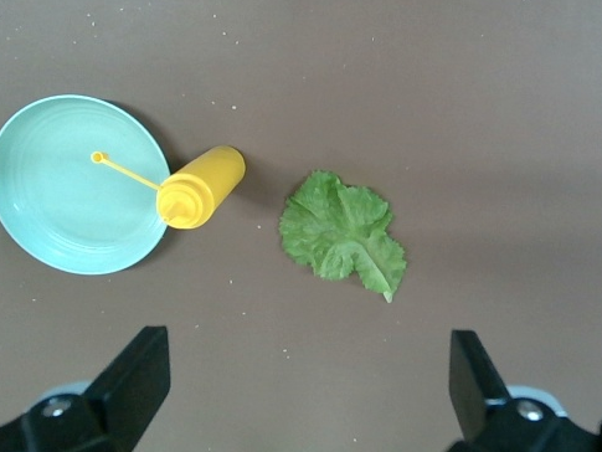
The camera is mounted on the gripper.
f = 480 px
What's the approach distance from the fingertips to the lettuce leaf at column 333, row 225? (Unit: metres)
0.37 m
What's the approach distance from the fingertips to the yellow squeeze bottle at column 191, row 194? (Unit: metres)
0.22 m
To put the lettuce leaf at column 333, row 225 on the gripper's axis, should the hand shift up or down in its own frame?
Down
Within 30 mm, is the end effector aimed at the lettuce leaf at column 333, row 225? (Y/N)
N
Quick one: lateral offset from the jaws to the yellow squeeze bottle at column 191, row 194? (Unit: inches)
Left by 4 in
